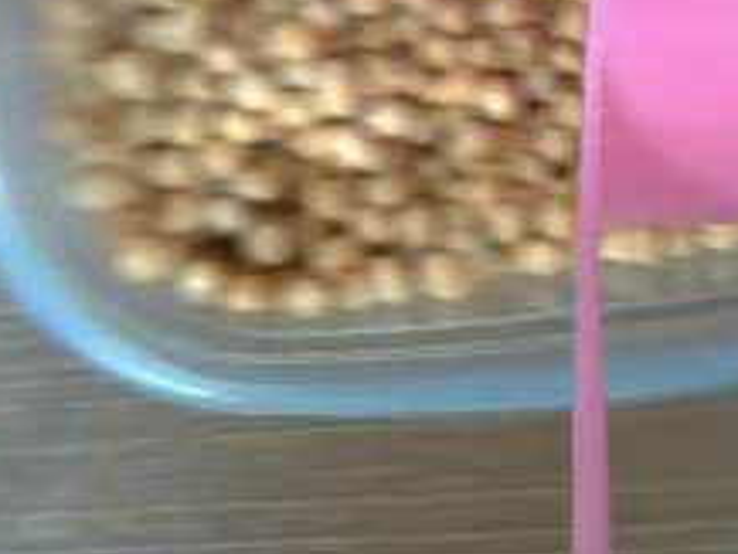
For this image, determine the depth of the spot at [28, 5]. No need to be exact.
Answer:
154 millimeters
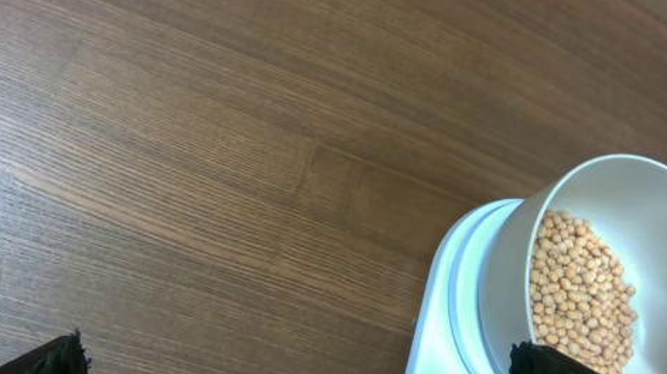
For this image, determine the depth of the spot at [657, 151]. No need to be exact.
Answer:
436 millimeters
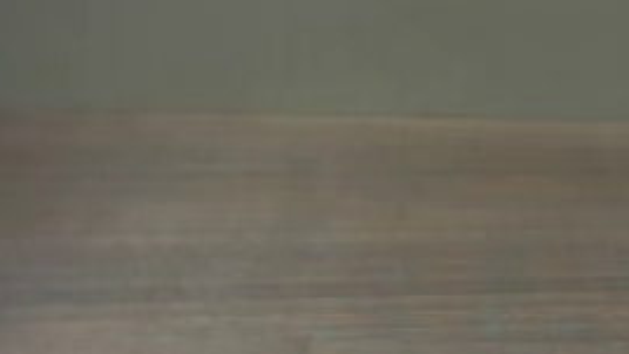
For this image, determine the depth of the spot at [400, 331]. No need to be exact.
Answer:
384 millimeters
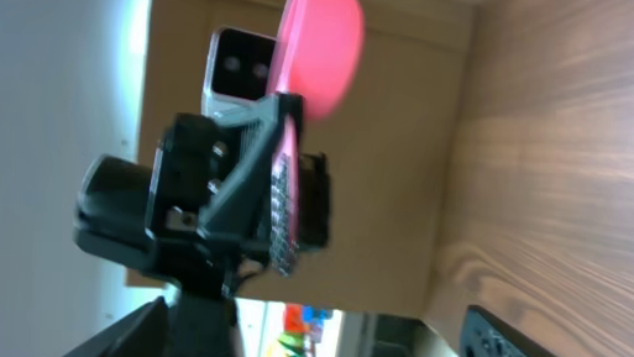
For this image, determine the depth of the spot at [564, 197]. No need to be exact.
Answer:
634 millimeters
